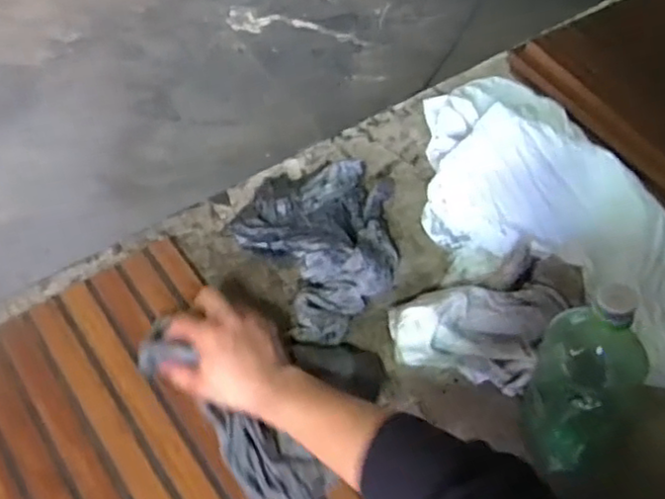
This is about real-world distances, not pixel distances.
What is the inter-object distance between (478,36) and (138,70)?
1071 mm

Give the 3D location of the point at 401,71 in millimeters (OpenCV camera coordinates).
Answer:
(243, -620, 2275)

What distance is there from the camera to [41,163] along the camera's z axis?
74.08 inches

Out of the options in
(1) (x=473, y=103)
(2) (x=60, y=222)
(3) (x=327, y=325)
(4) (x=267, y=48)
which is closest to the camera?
(3) (x=327, y=325)

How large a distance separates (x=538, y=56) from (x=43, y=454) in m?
0.692

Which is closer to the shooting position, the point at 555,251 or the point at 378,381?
the point at 378,381

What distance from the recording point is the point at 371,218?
68.6cm

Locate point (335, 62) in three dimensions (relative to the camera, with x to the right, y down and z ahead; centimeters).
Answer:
(1.1, -59.8, 210.4)

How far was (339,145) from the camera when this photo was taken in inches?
31.65

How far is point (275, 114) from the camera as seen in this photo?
6.749 feet

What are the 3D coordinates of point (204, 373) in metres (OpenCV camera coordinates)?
(-0.109, 0.105, 0.567)

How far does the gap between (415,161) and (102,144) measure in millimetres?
1388

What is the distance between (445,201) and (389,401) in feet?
0.756

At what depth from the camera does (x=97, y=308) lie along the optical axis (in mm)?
655

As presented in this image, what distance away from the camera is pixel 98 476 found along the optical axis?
0.570 metres

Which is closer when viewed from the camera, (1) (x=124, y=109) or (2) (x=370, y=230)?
(2) (x=370, y=230)

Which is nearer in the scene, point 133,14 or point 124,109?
point 124,109

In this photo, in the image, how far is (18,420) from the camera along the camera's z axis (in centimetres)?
59.7

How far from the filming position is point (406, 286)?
0.694 m

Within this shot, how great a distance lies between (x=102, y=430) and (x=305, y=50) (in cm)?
173.9

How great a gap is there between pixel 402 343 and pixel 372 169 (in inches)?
10.36

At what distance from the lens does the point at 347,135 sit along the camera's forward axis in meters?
0.815

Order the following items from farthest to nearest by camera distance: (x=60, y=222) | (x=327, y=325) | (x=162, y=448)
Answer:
(x=60, y=222), (x=327, y=325), (x=162, y=448)
